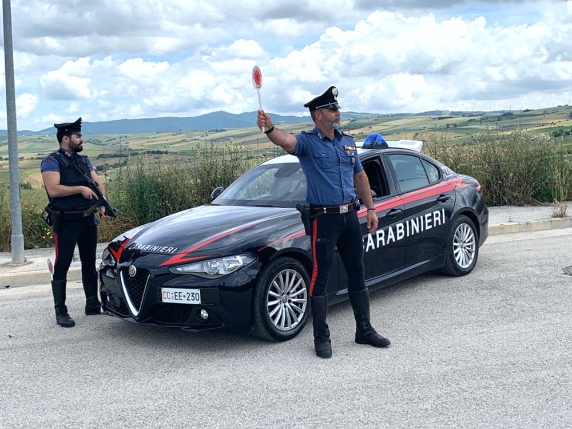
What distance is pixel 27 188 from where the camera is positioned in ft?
40.3

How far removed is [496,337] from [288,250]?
1.86 meters

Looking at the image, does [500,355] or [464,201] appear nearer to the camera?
[500,355]

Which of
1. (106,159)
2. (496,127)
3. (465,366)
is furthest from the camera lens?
(496,127)

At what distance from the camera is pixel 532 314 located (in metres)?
6.34

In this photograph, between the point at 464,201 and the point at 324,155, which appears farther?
the point at 464,201

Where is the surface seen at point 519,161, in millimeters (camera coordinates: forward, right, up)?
(14704, 4957, 1135)

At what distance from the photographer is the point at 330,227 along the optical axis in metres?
5.44

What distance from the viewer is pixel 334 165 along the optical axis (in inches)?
216

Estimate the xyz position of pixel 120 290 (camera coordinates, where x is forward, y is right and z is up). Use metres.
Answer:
(5.91, -1.38, -0.63)

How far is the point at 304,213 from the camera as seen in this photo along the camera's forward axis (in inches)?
215

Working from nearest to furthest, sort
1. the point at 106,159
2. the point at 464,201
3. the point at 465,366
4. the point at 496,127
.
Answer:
the point at 465,366 < the point at 464,201 < the point at 106,159 < the point at 496,127

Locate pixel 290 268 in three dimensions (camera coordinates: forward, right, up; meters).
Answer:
(5.88, 0.04, -0.45)

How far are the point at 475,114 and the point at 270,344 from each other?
3843 cm

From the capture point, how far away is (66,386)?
16.4 ft

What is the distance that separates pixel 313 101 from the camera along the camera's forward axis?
5.39 m

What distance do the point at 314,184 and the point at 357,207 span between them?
1.38 ft

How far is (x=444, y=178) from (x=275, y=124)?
10.8 feet

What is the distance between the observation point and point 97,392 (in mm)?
4879

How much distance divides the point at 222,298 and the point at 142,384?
0.91 meters

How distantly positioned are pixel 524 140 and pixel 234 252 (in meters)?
11.0

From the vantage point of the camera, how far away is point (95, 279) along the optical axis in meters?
7.07

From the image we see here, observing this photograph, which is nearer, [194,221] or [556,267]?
[194,221]
